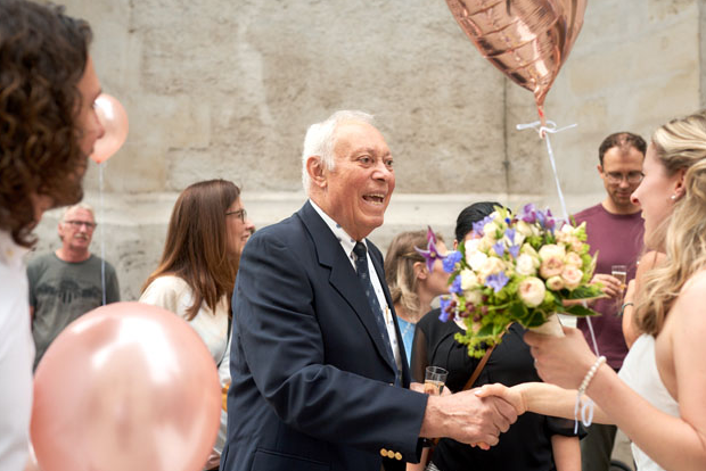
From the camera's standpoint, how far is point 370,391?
228 cm

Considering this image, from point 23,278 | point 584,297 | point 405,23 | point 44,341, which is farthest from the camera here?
point 405,23

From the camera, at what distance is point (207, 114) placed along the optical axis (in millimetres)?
6427

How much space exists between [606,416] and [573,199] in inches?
150

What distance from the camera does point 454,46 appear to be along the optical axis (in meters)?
6.45

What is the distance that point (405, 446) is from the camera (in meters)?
2.25

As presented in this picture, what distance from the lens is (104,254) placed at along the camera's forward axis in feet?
20.1

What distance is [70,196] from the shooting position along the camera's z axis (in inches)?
57.7

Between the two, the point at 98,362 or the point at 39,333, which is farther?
the point at 39,333

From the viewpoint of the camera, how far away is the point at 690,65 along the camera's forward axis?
5.12 metres

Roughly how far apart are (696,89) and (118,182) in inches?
170

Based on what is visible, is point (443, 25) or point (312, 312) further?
point (443, 25)

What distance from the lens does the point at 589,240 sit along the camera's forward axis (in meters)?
4.61

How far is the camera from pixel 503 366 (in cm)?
303

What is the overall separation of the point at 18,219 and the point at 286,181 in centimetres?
509

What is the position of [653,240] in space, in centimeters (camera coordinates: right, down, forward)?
(90, 2, 235)

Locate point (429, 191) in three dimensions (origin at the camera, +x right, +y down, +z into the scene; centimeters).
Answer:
(63, -36, 645)

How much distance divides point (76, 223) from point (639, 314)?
13.6 ft

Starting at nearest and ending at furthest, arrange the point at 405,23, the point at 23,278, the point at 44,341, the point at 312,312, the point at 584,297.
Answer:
the point at 23,278
the point at 584,297
the point at 312,312
the point at 44,341
the point at 405,23

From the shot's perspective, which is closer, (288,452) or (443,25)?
(288,452)

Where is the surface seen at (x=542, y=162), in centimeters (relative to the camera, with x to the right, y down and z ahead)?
(157, -61, 646)

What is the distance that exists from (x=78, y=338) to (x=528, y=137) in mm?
5360

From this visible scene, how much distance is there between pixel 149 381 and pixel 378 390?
856 millimetres
